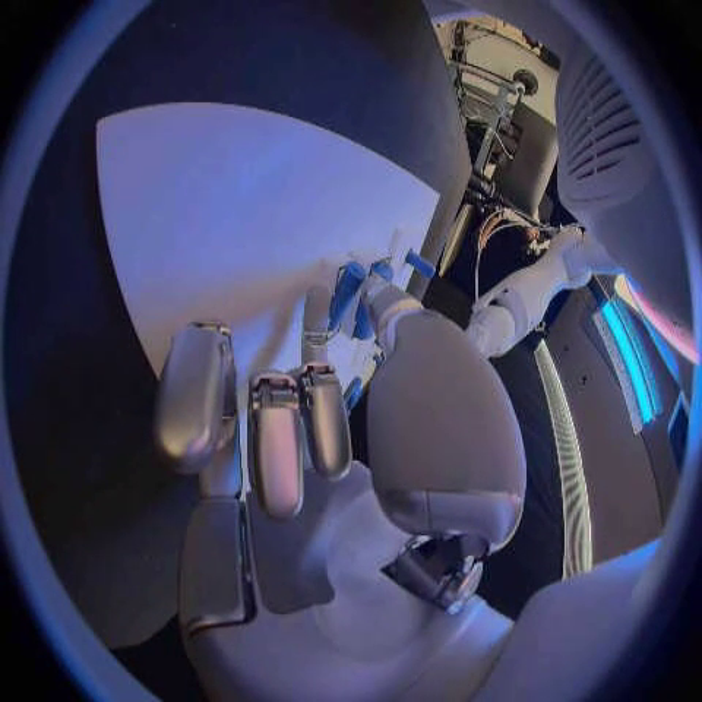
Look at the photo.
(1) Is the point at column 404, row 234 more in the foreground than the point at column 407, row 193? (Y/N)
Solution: N
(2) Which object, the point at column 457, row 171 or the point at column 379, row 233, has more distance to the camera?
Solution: the point at column 457, row 171
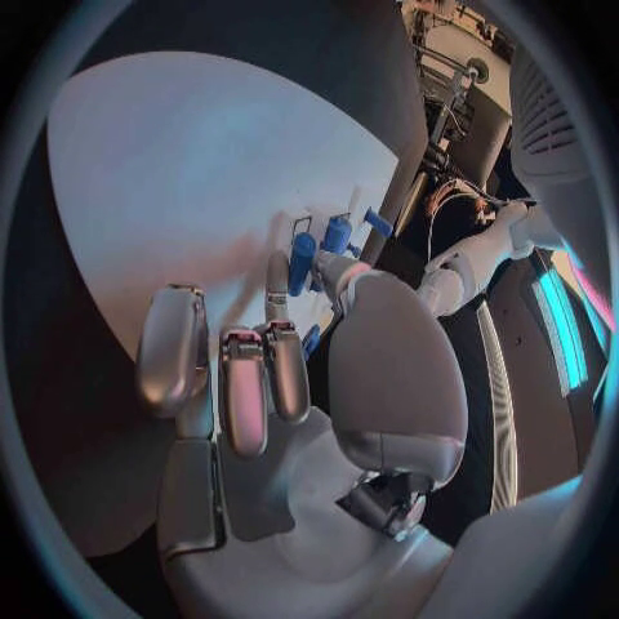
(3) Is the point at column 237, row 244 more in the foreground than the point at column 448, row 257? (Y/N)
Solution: Y
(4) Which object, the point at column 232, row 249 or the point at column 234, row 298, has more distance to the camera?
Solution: the point at column 234, row 298
